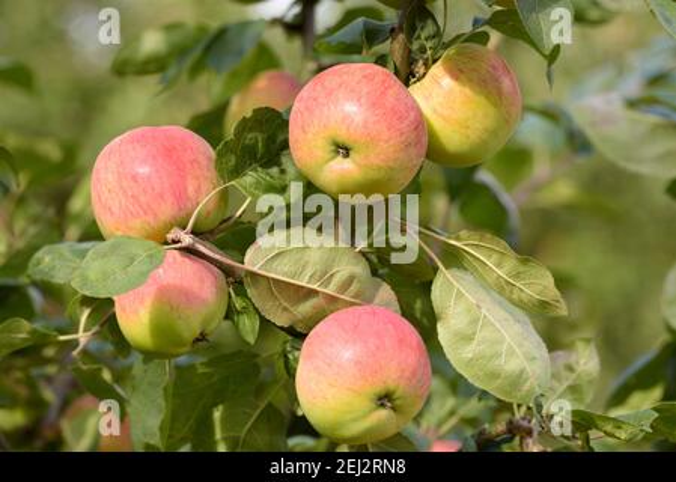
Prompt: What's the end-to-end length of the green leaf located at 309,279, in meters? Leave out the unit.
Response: 0.077

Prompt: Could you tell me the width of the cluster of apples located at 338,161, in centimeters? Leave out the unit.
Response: 23.4

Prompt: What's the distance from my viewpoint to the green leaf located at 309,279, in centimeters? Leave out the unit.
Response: 86.0

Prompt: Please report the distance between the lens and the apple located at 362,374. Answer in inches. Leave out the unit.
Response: 32.0

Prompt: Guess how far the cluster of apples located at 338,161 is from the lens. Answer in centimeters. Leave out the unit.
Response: 83.5

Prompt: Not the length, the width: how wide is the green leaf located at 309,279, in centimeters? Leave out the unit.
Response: 5.1

